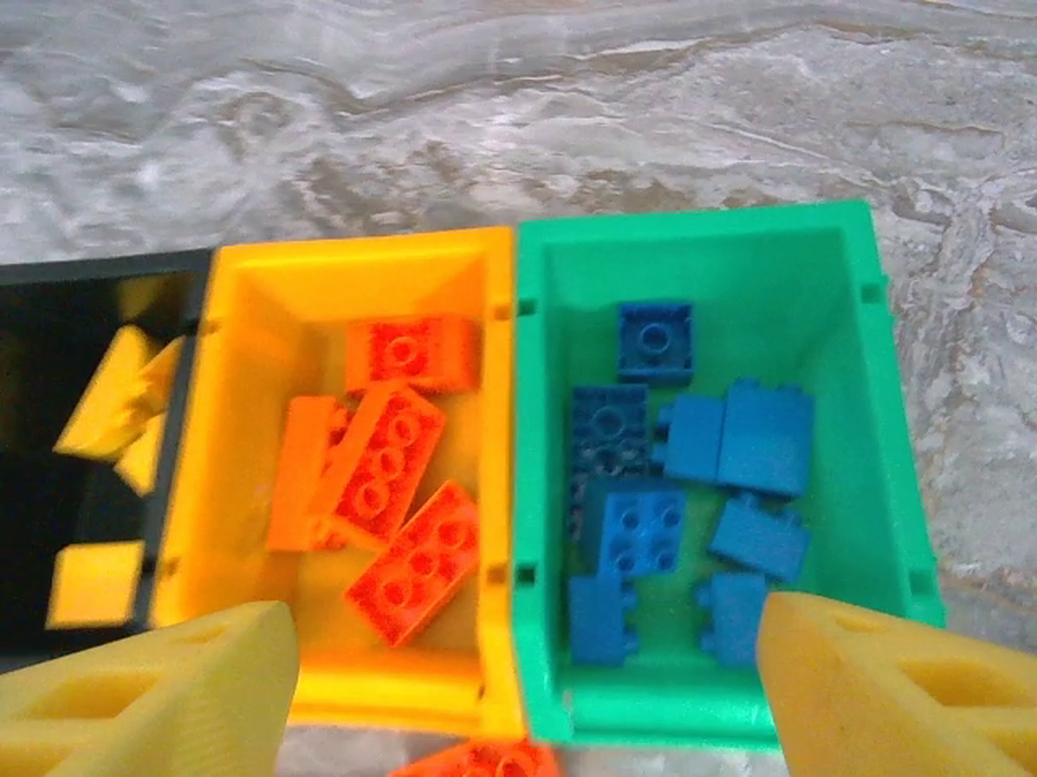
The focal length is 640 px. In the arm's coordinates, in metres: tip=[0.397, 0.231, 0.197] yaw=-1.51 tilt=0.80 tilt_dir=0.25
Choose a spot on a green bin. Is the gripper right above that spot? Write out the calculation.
Green bin: pixel (883, 421)
Spot straight below the gripper: (603, 616)
Error right in the picture ≈ 0.090 m
Error up in the picture ≈ 0.055 m
Picture right, in the arm's axes = (cos(yaw), sin(yaw)) = (cos(-1.51), sin(-1.51)) = (0.061, -0.998)
Picture up, in the arm's axes = (-sin(yaw), cos(yaw)) = (0.998, 0.061)
Move = error right × picture right + error up × picture up = 0.090 × (0.061, -0.998) + 0.055 × (0.998, 0.061) = (0.060, -0.086) m
New position = tip + move = (0.397, 0.231) + (0.060, -0.086) = (0.457, 0.145) m
Length of the move = √(0.060² + (-0.086)²) = 0.105 m
Lined up (within 0.02 m)? 0.105 ≥ 0.02, so no
